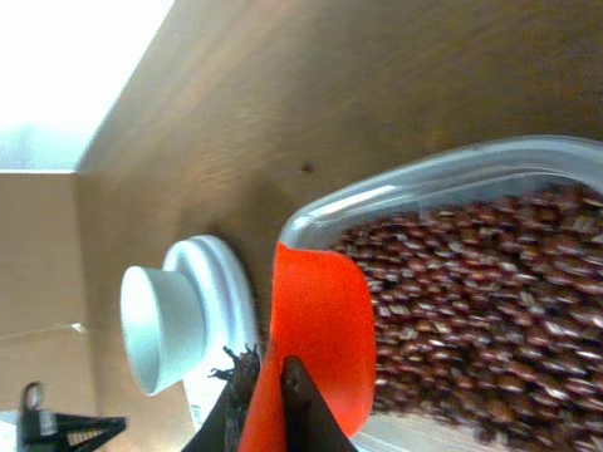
Prompt: Is the point at <454, 324> more distant from the camera than 4 inches? Return a boolean.
Response: True

Prompt: Depth difference? the point at <3, 379> vs. the point at <91, 93>. Tell me briefly.
Response: by 10.0 inches

Prompt: Tell me the distance from the viewpoint to the point at <65, 304>. Answer in a sentence.
Response: The depth is 41.2 inches.

Prompt: How far into the scene is the point at <102, 193>, counting from the camera? Answer in a sentence.
Response: The depth is 32.8 inches.

Prompt: How far from the camera would you say the point at <584, 247> is? Answer in a sentence.
Response: Its depth is about 5.2 inches.

Prompt: How far away from the viewer does the point at <524, 52> sit? Answer in a sentence.
Response: That's 7.3 inches.

